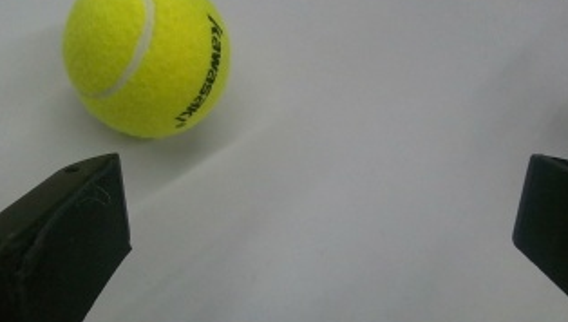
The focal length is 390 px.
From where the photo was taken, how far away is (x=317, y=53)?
245 mm

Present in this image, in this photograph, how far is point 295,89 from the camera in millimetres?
226

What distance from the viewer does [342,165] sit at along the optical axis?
0.689 feet

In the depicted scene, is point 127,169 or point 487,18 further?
point 487,18

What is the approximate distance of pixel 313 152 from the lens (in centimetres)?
20.9

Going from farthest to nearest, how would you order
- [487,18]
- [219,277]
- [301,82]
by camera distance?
[487,18]
[301,82]
[219,277]

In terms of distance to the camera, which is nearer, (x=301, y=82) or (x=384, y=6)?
(x=301, y=82)

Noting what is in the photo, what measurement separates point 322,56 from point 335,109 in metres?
0.039

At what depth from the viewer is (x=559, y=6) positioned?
0.362m

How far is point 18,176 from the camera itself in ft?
0.527

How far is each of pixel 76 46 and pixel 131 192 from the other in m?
0.064

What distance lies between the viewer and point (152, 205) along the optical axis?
17.1 cm

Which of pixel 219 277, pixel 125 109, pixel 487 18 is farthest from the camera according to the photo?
pixel 487 18

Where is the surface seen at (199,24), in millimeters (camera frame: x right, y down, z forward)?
(-31, -50, 143)

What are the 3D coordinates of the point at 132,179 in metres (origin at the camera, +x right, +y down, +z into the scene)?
(-0.067, 0.008, 0.174)

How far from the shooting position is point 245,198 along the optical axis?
0.608ft

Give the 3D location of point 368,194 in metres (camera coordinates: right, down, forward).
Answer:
(0.044, 0.017, 0.206)

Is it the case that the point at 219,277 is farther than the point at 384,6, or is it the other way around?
the point at 384,6

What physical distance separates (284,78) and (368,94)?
53 millimetres

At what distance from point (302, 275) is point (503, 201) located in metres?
0.136

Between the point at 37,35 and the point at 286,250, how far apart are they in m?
0.163

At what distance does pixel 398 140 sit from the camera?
0.231 meters

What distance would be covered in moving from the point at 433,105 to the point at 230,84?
0.131m
